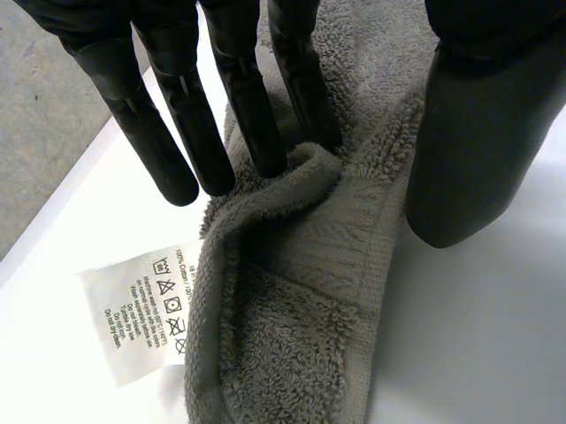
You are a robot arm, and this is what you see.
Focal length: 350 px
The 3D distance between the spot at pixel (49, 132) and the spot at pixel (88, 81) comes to 10.7 centimeters.
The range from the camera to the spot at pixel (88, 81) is 58.1 centimeters.
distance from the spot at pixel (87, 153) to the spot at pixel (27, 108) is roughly 10.5 centimeters
